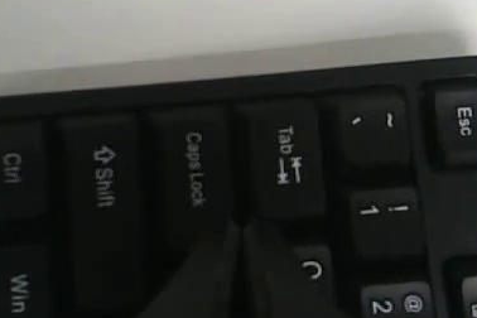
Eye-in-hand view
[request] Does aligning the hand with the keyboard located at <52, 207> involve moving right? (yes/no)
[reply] No.
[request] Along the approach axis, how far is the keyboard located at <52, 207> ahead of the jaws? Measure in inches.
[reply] I'd say 0.5 inches.
